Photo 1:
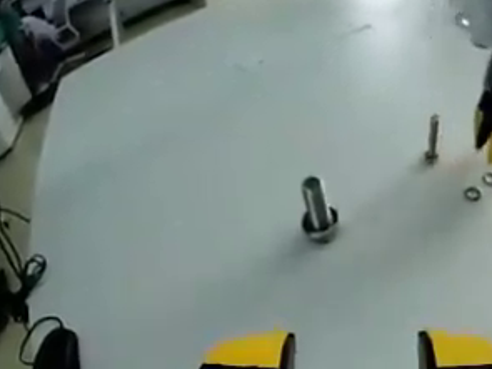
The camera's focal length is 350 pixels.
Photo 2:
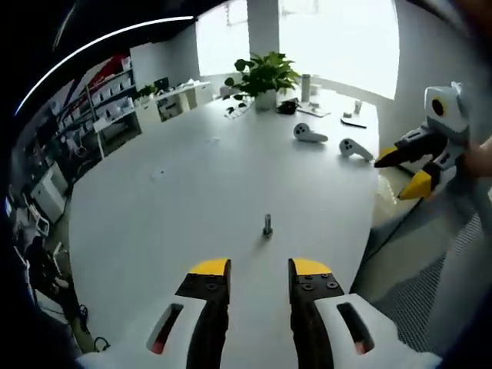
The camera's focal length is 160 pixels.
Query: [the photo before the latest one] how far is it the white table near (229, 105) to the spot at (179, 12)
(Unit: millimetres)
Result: Around 4257 millimetres
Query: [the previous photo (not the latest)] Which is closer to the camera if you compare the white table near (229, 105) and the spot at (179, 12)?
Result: The white table near (229, 105)
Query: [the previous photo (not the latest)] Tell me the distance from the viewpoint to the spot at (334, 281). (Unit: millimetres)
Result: Around 292 millimetres
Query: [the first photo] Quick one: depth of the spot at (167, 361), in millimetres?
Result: Around 287 millimetres
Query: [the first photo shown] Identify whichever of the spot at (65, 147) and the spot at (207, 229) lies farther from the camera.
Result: The spot at (65, 147)
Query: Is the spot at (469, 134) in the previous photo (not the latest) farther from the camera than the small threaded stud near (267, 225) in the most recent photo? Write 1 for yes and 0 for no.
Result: 1
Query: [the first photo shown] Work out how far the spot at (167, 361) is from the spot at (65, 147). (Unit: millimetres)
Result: Around 504 millimetres
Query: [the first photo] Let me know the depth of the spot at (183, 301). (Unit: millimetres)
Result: Around 325 millimetres
